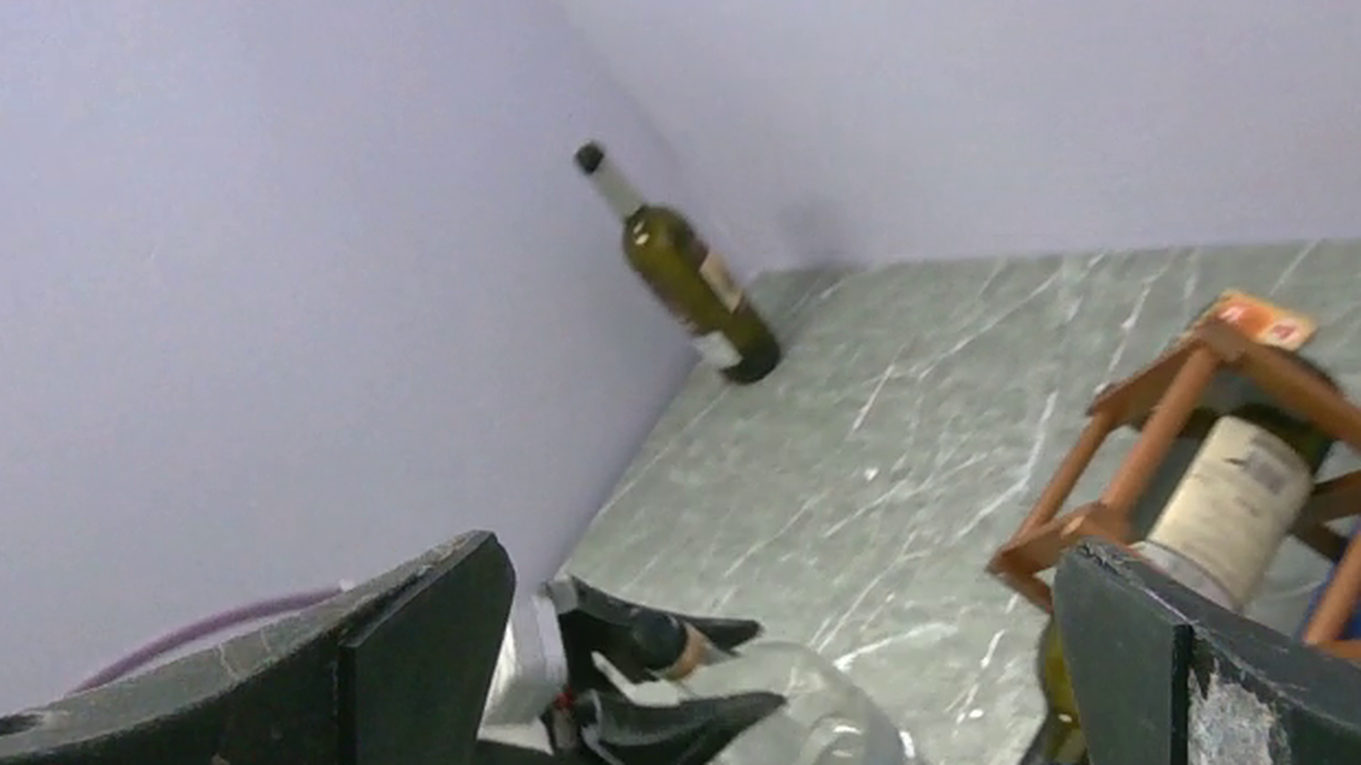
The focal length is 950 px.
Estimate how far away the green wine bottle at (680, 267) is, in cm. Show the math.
Real size ~ 28.9 cm
Edges: (585, 144), (763, 375)
Size in pixels = sqrt((763 - 585)**2 + (375 - 144)**2) = 292 px
Depth = focal length * real size / size in pixels = 950 * 28.9 / 292 = 94.0 cm
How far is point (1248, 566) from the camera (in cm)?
43.4
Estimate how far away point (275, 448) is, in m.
0.796
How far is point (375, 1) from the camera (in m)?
0.836
